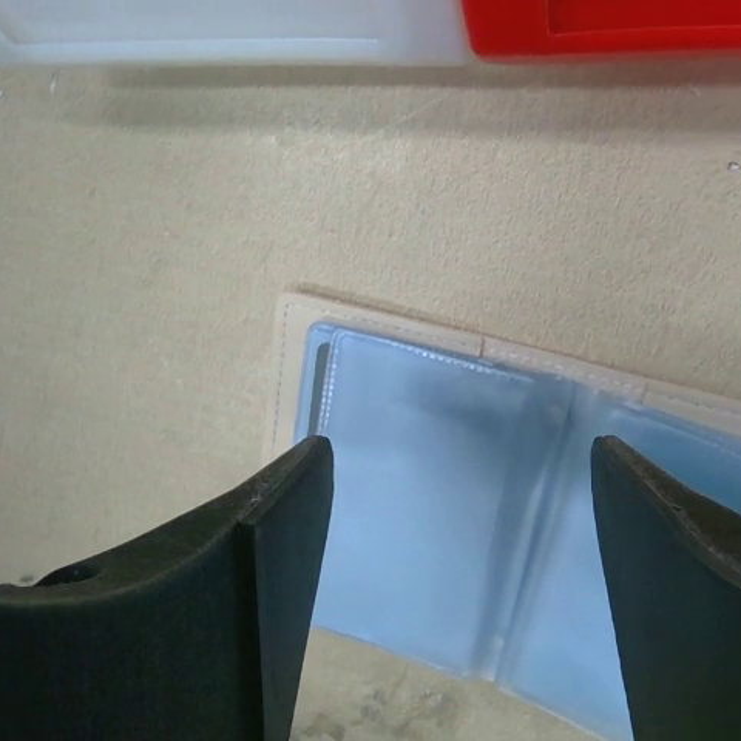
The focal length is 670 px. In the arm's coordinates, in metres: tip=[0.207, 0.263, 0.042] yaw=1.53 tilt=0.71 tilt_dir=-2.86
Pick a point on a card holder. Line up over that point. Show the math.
Card holder: pixel (450, 463)
Where the gripper would land: (494, 411)
Offset right in the image ≈ -0.012 m
Offset up in the image ≈ -0.017 m
Image right, in the arm's axes = (cos(yaw), sin(yaw)) = (cos(1.53), sin(1.53)) = (0.041, 0.999)
Image up, in the arm's axes = (-sin(yaw), cos(yaw)) = (-0.999, 0.041)
Move = offset right * image right + offset up * image up = -0.012 * (0.041, 0.999) + (-0.017) * (-0.999, 0.041) = (0.016, -0.013) m
Target = tip + move = (0.207, 0.263) + (0.016, -0.013) = (0.223, 0.250) m
Distance to move = sqrt(0.016^2 + (-0.013)^2) = 0.021 m
Lined up to begin with (within 0.02 m)? 0.021 >= 0.02, so no
